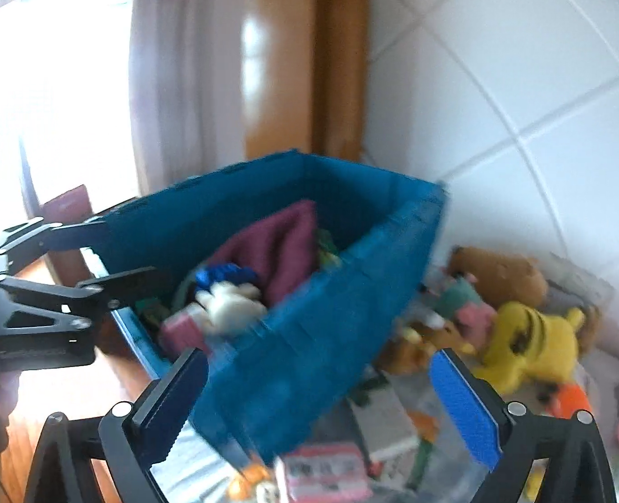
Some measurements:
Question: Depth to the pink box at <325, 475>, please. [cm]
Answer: around 26.7 cm

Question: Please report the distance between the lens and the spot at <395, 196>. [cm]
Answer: around 58.6 cm

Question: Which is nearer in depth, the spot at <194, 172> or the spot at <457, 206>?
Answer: the spot at <457, 206>

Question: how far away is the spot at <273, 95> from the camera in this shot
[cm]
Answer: around 76.3 cm

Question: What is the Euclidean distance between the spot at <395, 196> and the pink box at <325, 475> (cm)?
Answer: around 54.4 cm

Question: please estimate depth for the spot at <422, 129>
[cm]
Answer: around 67.3 cm

